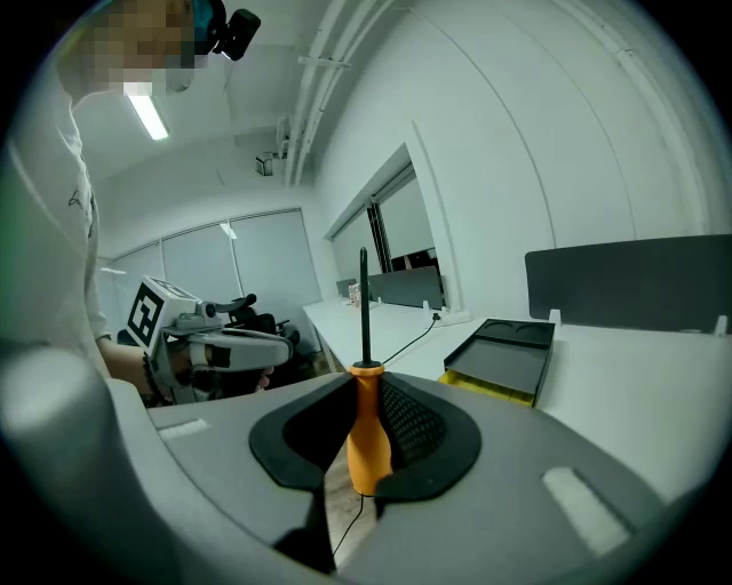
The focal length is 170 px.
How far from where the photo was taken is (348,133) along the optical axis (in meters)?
1.363

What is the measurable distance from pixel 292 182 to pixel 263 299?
202.1cm

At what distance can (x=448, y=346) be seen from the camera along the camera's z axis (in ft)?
1.762

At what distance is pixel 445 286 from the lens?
90.8cm

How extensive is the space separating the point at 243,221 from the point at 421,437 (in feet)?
10.375

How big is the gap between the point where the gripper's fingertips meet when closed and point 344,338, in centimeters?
78.7

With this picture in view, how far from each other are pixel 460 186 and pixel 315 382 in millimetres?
943

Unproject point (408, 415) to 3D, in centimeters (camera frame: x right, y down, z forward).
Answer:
(2.1, 6.4, 7.4)

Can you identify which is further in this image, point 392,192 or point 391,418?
point 392,192

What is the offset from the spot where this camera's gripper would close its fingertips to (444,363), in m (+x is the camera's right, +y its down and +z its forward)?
(0.182, 0.118, 0.248)

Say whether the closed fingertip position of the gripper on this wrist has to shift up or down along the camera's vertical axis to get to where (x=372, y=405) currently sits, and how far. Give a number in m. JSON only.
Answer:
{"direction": "down", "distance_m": 0.024}

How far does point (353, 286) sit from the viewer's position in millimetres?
1561

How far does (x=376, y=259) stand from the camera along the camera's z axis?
179.5 cm

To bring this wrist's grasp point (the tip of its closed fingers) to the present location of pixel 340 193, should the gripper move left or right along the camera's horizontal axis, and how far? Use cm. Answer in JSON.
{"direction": "left", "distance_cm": 29.8}

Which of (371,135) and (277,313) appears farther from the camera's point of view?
(277,313)

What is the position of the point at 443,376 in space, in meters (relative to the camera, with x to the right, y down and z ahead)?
(0.172, 0.199, 0.347)

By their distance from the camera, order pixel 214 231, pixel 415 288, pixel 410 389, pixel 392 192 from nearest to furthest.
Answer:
pixel 410 389 < pixel 415 288 < pixel 392 192 < pixel 214 231

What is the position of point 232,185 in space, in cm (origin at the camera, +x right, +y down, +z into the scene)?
(-218.3, -167.9, 214.3)

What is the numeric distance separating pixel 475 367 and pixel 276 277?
9.024ft

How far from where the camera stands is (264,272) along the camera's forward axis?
242.3 centimetres

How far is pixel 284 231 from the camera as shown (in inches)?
100.35

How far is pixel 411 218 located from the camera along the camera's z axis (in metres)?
1.277

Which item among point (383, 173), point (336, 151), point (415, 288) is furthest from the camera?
point (336, 151)

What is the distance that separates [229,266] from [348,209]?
197.7 centimetres

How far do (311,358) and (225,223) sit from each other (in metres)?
2.479

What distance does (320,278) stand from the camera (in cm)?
277.9
